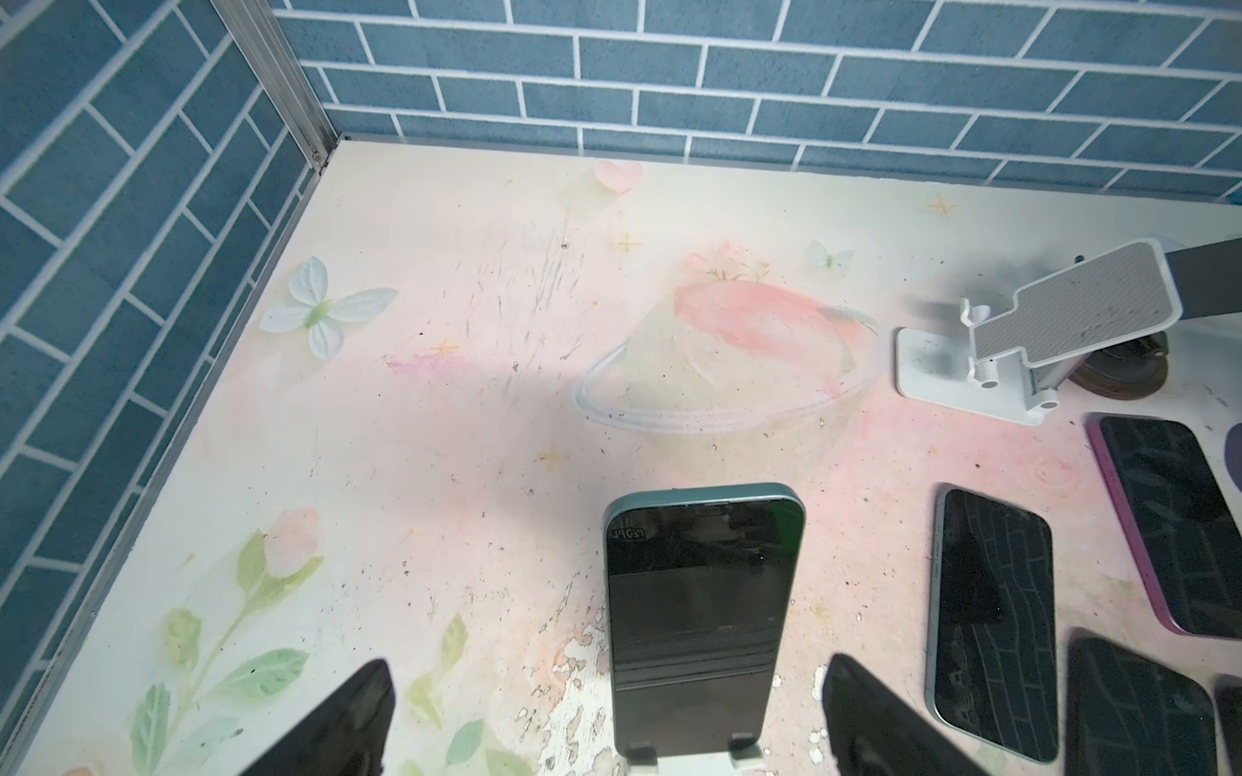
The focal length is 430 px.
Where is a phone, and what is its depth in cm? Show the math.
Location: (993, 607)
Edge pixels: (929, 625), (1054, 625)
Size in pixels = 1054 - 929 = 125 px
Actual size: about 8.1 cm
Distance = focal length * actual size / size in pixels = 430 * 8.1 / 125 = 27.9 cm
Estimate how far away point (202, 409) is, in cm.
36.6
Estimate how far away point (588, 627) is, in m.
0.292
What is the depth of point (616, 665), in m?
0.179
